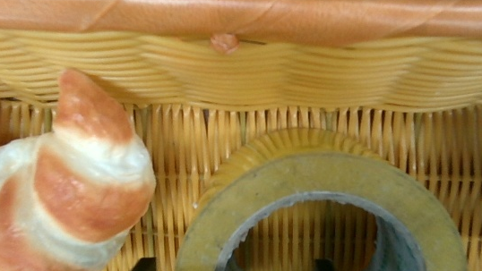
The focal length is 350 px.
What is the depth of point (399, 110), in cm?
16.1
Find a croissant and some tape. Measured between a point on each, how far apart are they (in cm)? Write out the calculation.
Croissant: pixel (66, 188), depth: about 12.3 cm
Tape: pixel (325, 182), depth: about 12.1 cm
Difference in the image plane: about 9.2 cm
Depth difference = 12.3 - 12.1 = 0.2 cm
Straight-line distance = sqrt(difference in the image plane^2 + depth difference^2) = sqrt(9.2^2 + 0.2^2) = 9.2 cm
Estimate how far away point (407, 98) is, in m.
0.149
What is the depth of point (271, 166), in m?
0.121
